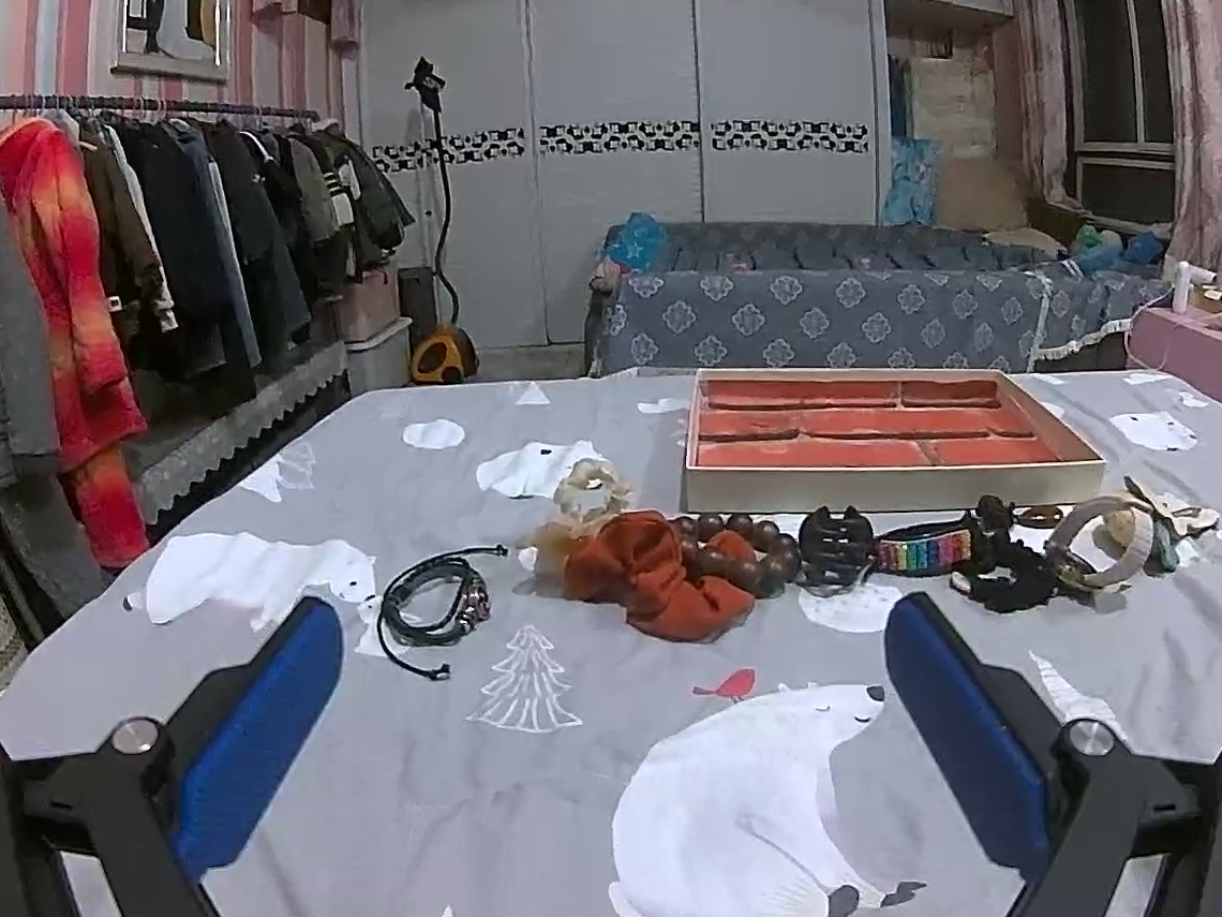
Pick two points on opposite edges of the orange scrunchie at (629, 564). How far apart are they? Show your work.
Real span: about 8.3 cm
Edges: (594, 536), (709, 639)
Span in the image = sqrt((709 - 594)^2 + (639 - 536)^2) = 154 px
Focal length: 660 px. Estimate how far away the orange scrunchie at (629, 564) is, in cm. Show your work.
Depth = focal length * real span / span in the image = 660 * 8.3 / 154 = 35.6 cm
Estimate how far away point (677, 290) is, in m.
1.652
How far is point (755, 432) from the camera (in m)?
0.582
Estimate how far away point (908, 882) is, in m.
0.173
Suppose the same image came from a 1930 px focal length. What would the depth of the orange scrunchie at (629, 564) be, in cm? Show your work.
Depth = focal length * real span / span in the image = 1930 * 8.3 / 154 = 104.0 cm
